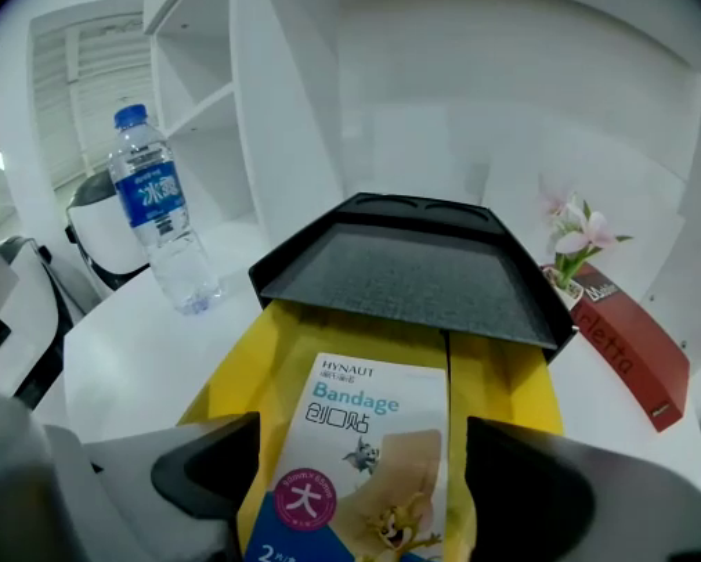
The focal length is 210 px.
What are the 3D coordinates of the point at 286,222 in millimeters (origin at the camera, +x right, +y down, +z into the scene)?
(-102, -95, 329)

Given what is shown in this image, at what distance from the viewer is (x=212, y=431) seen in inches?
2.69

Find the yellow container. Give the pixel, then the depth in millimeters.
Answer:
[506,385], 119 millimeters

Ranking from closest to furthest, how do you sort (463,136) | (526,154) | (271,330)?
(271,330) < (526,154) < (463,136)

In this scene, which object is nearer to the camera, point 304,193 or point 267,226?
point 267,226

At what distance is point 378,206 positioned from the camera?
0.257m

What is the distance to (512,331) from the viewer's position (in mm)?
102

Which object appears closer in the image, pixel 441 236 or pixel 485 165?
pixel 441 236

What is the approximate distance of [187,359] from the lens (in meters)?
0.169

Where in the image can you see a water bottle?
(161, 205)

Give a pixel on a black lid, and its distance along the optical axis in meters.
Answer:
[409,280], 0.149 meters

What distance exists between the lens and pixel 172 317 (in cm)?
22.2

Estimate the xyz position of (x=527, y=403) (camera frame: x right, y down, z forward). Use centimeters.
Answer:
(11.3, 7.5, 9.2)

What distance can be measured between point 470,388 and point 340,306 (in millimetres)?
109

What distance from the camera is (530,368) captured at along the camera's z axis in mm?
101

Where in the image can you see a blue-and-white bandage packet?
(354, 487)

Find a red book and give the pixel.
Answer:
[631,349]

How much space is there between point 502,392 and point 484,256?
0.123 m

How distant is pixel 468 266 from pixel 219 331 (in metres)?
0.250

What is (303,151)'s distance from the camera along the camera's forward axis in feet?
1.030

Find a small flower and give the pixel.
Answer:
(574, 244)

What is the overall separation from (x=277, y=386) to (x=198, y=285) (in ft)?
0.532

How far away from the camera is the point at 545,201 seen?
0.264 metres
